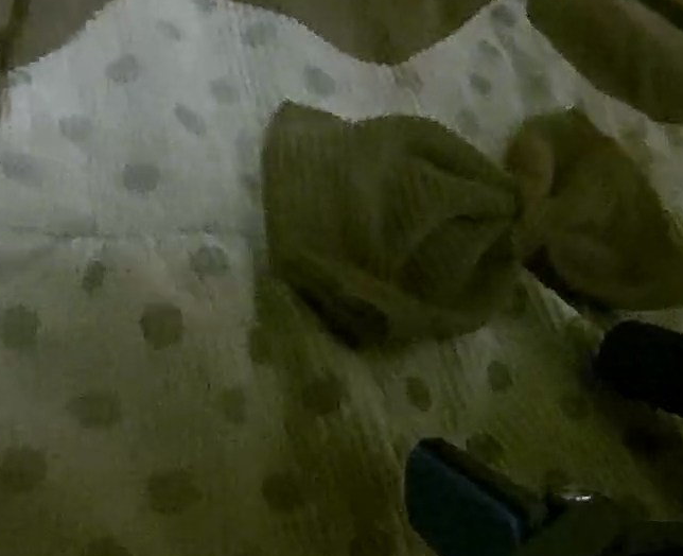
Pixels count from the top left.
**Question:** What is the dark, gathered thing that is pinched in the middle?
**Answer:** It is a fabric bow.

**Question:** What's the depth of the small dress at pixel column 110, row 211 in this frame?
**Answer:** 0.177 m

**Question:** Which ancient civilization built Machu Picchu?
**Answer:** Machu Picchu was built by the Inca in the 15th century.

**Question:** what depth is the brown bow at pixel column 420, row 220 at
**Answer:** 0.203 m

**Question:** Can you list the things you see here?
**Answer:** I can see pale spotted fabric, a dark fabric bow, a scalloped edge with darker material beyond it, and two dark gripper fingers.

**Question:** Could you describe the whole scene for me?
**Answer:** This is a dim close-up of light polka-dot fabric, which looks like part of a garment, with a large dark bow lying on it. The fabric has a wavy edge near the top, with brownish material beyond it. Dark gripper fingers reach in from the lower right.

